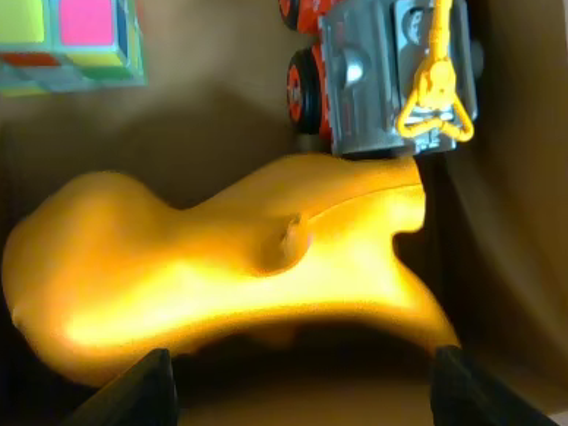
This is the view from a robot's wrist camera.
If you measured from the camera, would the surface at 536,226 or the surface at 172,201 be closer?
the surface at 536,226
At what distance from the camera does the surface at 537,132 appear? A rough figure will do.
approximately 15 centimetres
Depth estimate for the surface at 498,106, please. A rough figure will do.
approximately 17 centimetres
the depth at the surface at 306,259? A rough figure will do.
approximately 15 centimetres
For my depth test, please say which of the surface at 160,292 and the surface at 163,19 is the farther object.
the surface at 163,19
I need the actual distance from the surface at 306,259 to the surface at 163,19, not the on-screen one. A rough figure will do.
approximately 13 centimetres
